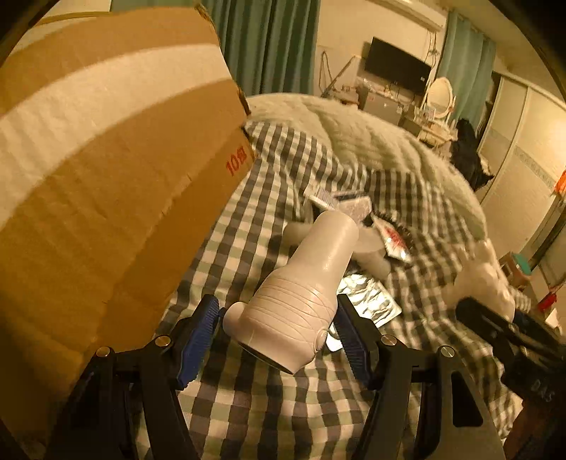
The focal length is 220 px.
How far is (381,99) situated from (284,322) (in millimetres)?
2093

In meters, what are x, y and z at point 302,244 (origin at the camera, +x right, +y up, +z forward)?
(0.015, -0.002, 0.123)

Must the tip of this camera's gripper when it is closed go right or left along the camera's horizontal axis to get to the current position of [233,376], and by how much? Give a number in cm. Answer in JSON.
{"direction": "left", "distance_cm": 2.3}

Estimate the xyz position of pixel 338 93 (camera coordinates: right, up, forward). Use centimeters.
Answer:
(55.8, 131.2, 154.1)

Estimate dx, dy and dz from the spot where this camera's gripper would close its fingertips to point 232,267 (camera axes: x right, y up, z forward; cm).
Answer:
(-3.2, 1.5, 2.6)

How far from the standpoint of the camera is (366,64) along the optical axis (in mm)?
1464

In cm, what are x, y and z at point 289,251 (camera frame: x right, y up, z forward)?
(1.1, -0.9, 18.5)

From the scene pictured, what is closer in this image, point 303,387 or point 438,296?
point 303,387

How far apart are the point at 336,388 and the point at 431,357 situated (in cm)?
8.1

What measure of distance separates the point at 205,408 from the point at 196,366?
0.123ft

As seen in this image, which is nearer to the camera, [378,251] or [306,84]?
[378,251]

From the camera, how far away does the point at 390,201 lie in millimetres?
301

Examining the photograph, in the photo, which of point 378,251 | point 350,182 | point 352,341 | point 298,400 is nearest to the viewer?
point 352,341

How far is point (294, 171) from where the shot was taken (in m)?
0.272

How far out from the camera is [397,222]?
27.9cm

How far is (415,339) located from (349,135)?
1.065 ft

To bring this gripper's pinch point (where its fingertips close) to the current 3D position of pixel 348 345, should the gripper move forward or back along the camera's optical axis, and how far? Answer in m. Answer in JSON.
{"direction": "back", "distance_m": 0.045}

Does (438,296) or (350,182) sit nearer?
(438,296)

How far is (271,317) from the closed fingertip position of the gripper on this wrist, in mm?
44

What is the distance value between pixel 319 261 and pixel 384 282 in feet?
0.463

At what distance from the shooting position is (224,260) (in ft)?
0.517

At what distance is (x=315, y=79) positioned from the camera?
1.695 metres

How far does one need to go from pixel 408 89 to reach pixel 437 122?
1.559 feet

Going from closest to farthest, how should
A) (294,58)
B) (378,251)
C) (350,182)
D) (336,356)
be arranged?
(336,356) → (378,251) → (350,182) → (294,58)

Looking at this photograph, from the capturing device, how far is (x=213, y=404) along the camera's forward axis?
0.287 feet

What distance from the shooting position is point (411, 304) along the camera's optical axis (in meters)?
0.186

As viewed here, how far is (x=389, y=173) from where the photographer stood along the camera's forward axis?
1.013ft
